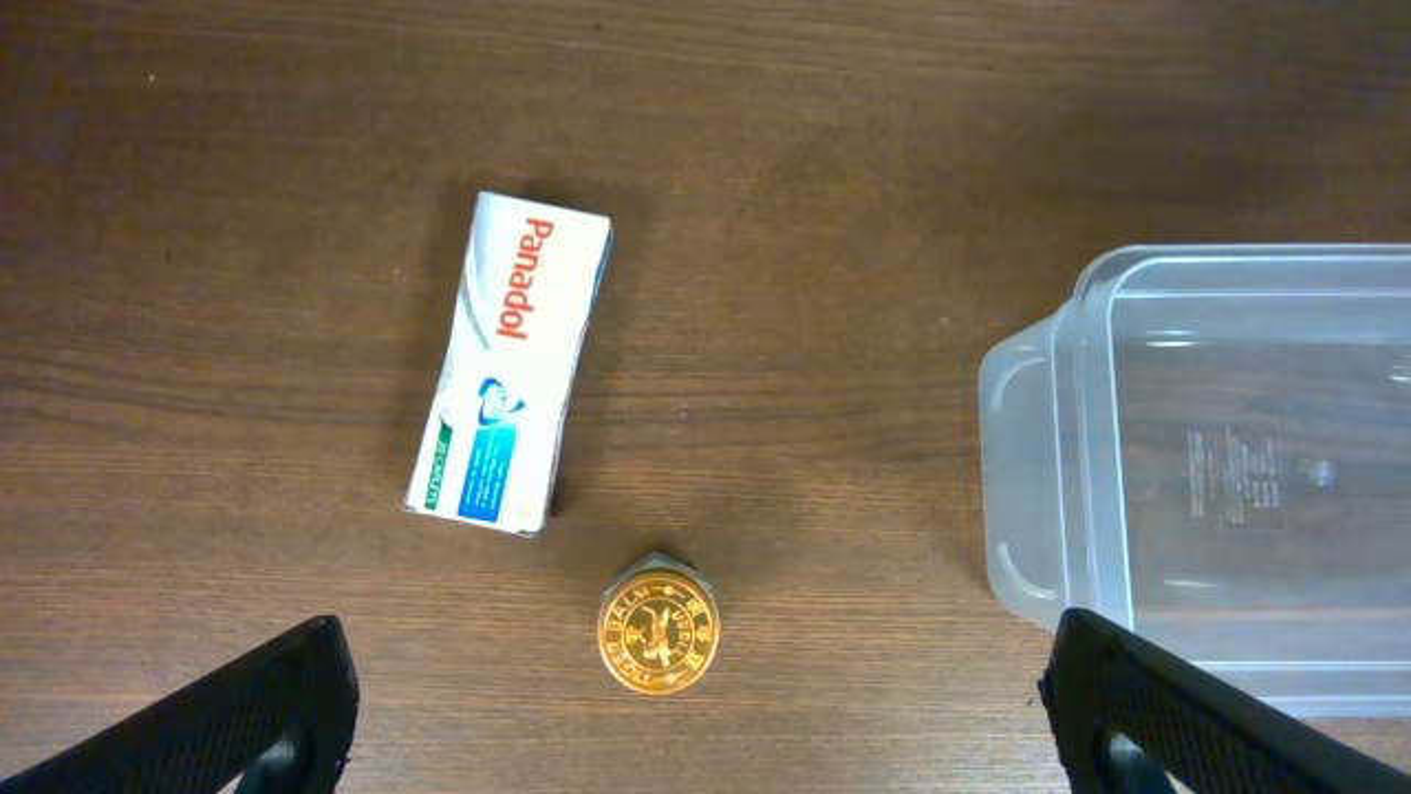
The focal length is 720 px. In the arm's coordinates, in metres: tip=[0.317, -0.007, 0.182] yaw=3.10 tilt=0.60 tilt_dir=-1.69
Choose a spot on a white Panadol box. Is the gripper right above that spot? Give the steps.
White Panadol box: at (536, 254)
Going straight down, the gripper lands at: (681, 552)
Offset right in the picture ≈ -0.056 m
Offset up in the picture ≈ 0.111 m
Picture right, in the arm's axes = (cos(yaw), sin(yaw)) = (cos(3.10), sin(3.10)) = (-0.999, 0.042)
Picture up, in the arm's axes = (-sin(yaw), cos(yaw)) = (-0.042, -0.999)
Move = offset right * picture right + offset up * picture up = -0.056 * (-0.999, 0.042) + 0.111 * (-0.042, -0.999) = (0.051, -0.113) m
New position = tip + move = (0.317, -0.007) + (0.051, -0.113) = (0.368, -0.120) m
Length of the move = sqrt(0.051^2 + (-0.113)^2) = 0.124 m
Lined up (within 0.02 m)? 0.124 >= 0.02, so no
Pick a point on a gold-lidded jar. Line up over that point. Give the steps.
Gold-lidded jar: at (658, 616)
Going straight down, the gripper lands at: (681, 552)
Offset right in the picture ≈ -0.008 m
Offset up in the picture ≈ -0.016 m
Picture right, in the arm's axes = (cos(yaw), sin(yaw)) = (cos(3.10), sin(3.10)) = (-0.999, 0.042)
Picture up, in the arm's axes = (-sin(yaw), cos(yaw)) = (-0.042, -0.999)
Move = offset right * picture right + offset up * picture up = -0.008 * (-0.999, 0.042) + (-0.016) * (-0.042, -0.999) = (0.009, 0.016) m
New position = tip + move = (0.317, -0.007) + (0.009, 0.016) = (0.326, 0.009) m
Length of the move = sqrt(0.009^2 + 0.016^2) = 0.018 m
Lined up to begin with (within 0.02 m)? 0.018 < 0.02, so yes
